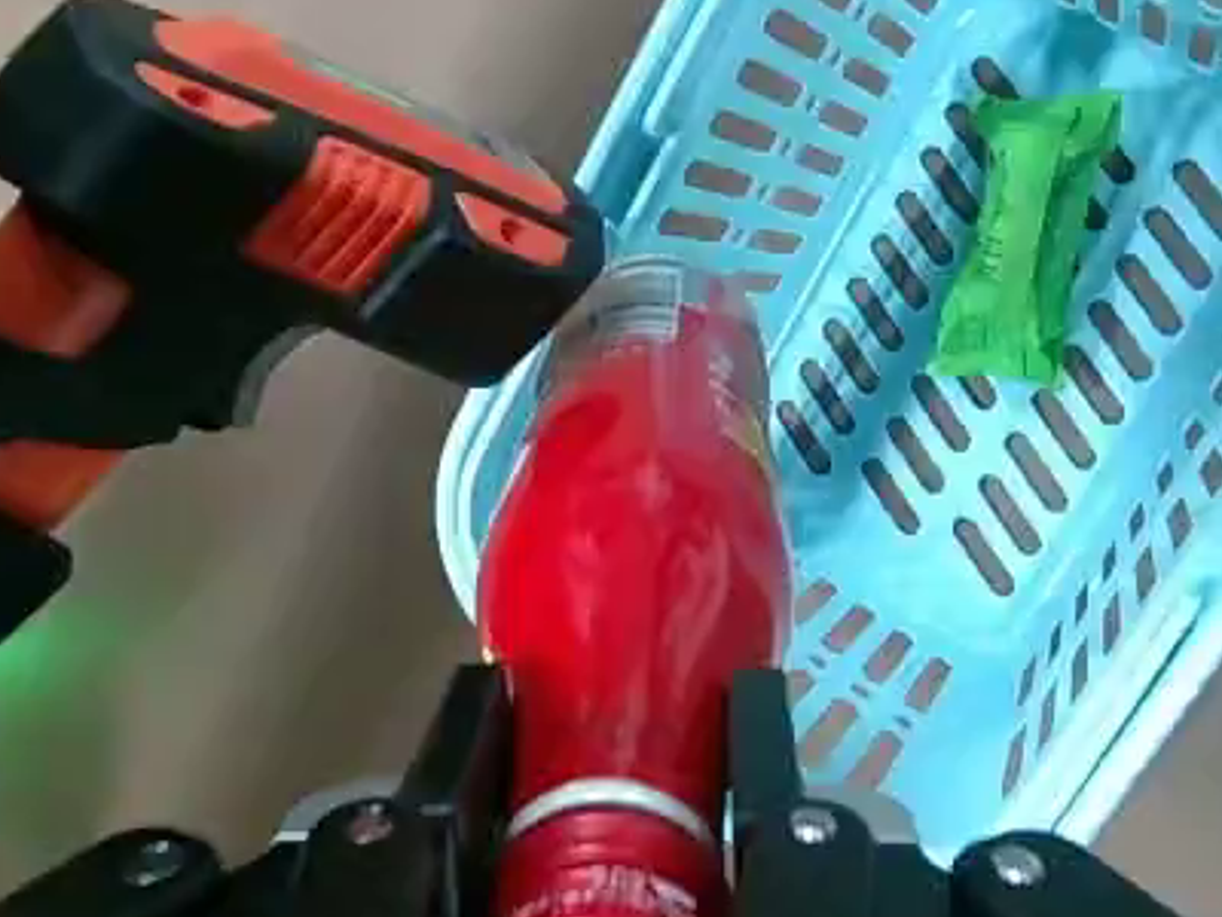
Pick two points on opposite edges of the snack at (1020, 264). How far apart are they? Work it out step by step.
True span ≈ 11.1 cm
Edge pixels: (1000, 375), (1051, 102)
Span in pixels = √((1051 - 1000)² + (375 - 102)²) = 278 px
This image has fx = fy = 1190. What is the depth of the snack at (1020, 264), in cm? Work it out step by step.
Distance = focal length × true span / span in pixels = 1190 × 11.1 / 278 = 47.5 cm
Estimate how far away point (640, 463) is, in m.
0.17
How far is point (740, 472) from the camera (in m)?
0.18
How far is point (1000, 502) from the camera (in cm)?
50.6
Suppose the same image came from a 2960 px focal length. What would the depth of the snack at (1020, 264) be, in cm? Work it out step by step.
Distance = focal length × true span / span in pixels = 2960 × 11.1 / 278 = 118.2 cm
